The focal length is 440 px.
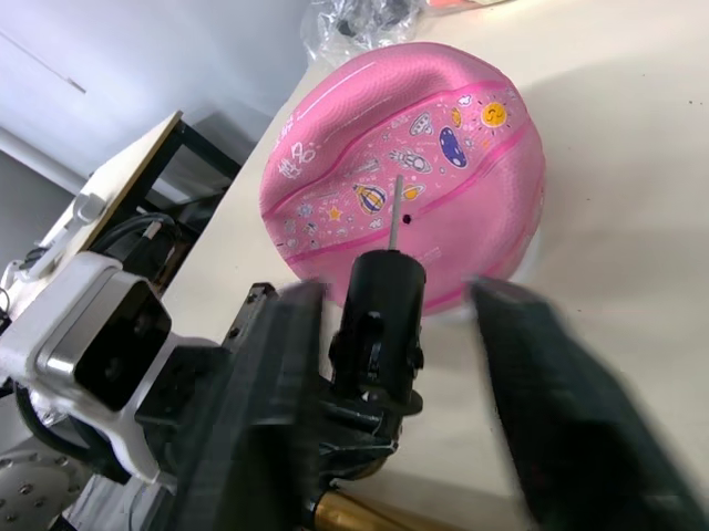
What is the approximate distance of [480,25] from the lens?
1.565 feet

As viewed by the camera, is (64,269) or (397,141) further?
(397,141)

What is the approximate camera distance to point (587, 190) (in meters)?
0.277

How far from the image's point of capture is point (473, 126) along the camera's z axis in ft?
0.705

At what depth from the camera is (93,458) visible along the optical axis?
19.5 centimetres

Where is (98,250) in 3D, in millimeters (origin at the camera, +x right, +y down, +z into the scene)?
(-107, -4, 179)

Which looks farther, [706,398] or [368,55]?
[368,55]

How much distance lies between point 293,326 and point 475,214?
0.178m

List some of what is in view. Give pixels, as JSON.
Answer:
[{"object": "needle", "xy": [394, 214]}]

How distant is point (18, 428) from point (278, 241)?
6.97 inches

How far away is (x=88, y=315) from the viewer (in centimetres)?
15.0

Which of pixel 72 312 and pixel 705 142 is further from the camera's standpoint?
pixel 705 142

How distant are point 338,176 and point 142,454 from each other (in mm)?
191

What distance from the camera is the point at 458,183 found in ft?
0.813

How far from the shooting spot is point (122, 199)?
4.117 ft

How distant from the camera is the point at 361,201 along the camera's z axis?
292 mm

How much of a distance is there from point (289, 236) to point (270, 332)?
0.227m

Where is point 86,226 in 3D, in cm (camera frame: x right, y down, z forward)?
(-81.7, -10.6, 130.4)
